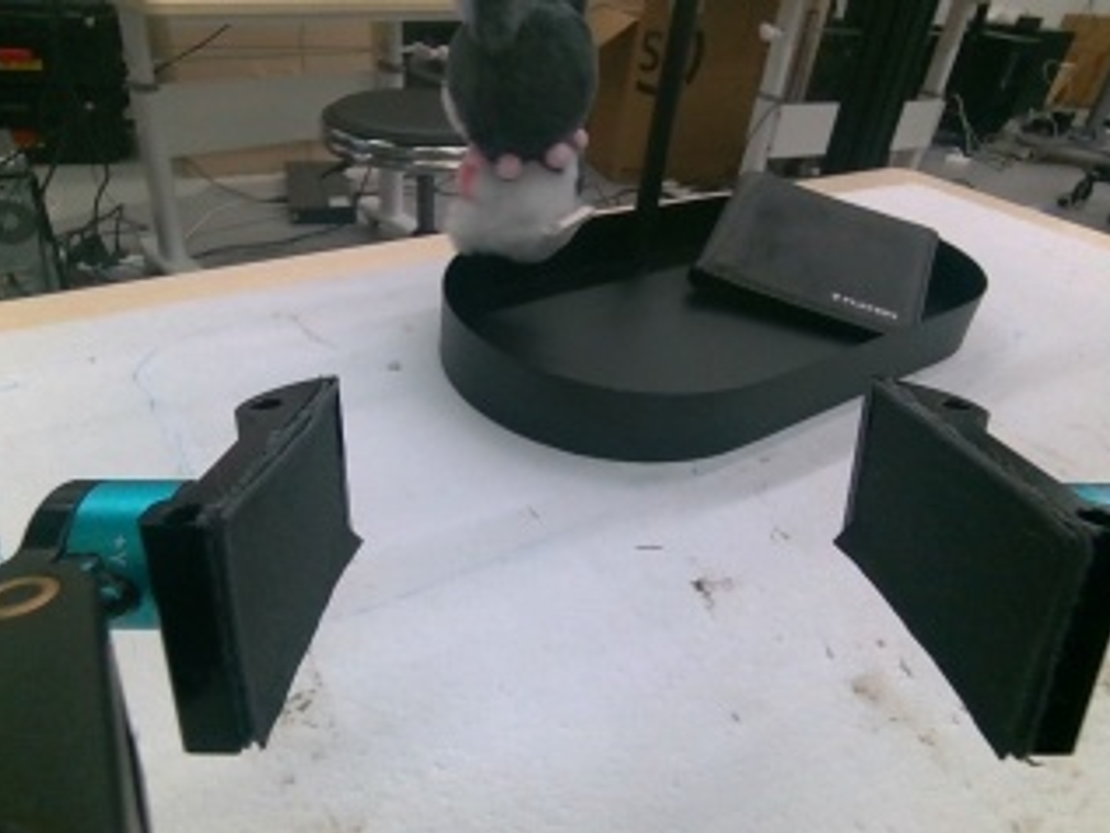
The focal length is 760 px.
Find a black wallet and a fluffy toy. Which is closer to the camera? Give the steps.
Black wallet: at (835, 257), depth: about 39.6 cm
Fluffy toy: at (523, 61), depth: about 28.4 cm
Compare the depths: 28.4 < 39.6
Closer to the camera: fluffy toy
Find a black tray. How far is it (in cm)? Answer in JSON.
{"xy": [632, 362], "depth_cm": 33.5}
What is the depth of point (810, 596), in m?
0.230
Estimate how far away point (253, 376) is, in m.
0.303
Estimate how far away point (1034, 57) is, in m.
3.495
